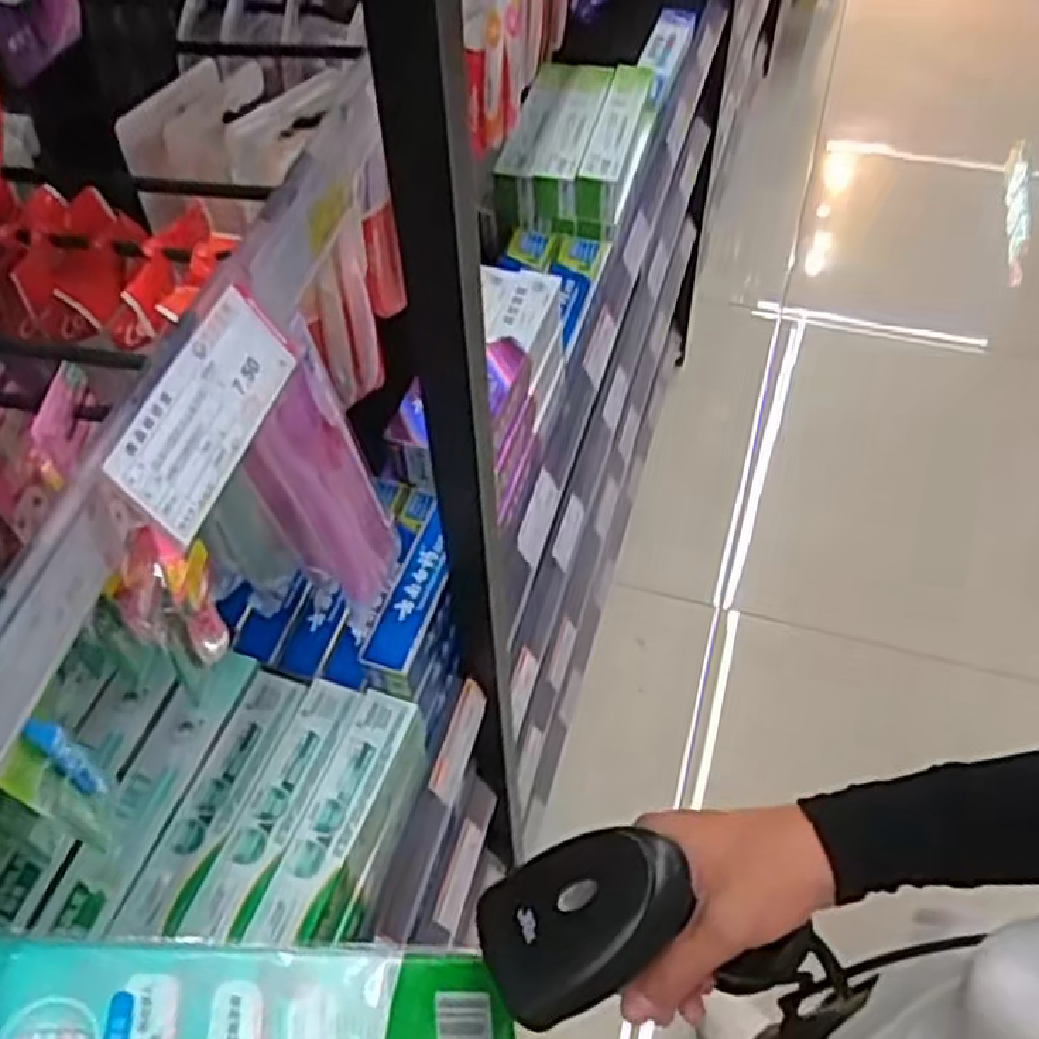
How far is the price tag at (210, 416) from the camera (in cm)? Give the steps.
Endpoints: (270, 320), (142, 510)
True span: about 7.9 cm
Span in pixels = sqrt((270 - 142)^2 + (510 - 320)^2) = 229 px
Focal length: about 980 px
Depth = focal length * true span / span in pixels = 980 * 7.9 / 229 = 33.8 cm
